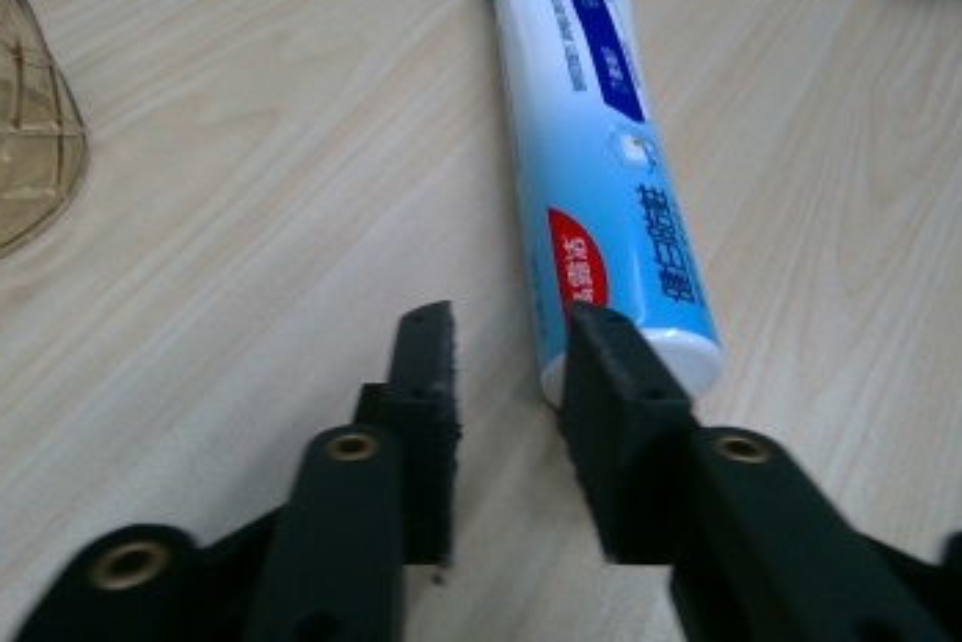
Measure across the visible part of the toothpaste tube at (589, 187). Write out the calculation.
Actual size ≈ 3.8 cm
Opposite edges: (516, 197), (669, 177)
Size in pixels = √((669 - 516)² + (197 - 177)²) = 154 px
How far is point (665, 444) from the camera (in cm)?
7.5
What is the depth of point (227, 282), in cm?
15.0
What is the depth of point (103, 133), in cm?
16.7
